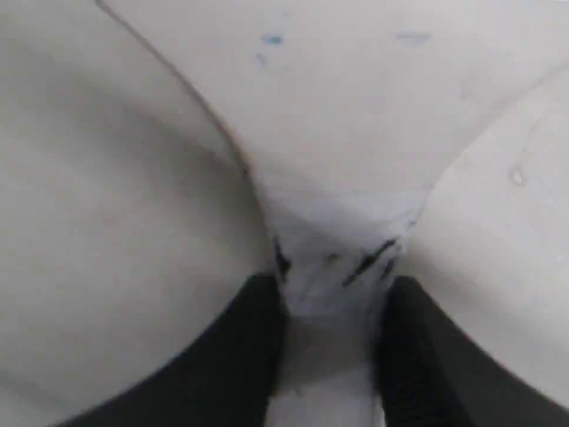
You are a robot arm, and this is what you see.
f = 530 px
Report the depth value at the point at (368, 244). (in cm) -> Approx. 11.5 centimetres
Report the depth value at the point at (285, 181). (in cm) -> Approx. 11.5 centimetres
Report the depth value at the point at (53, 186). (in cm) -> Approx. 11.5 centimetres
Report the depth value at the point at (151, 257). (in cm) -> Approx. 12.1 centimetres
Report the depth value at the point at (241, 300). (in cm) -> Approx. 10.3 centimetres
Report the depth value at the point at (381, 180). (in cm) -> Approx. 11.5 centimetres
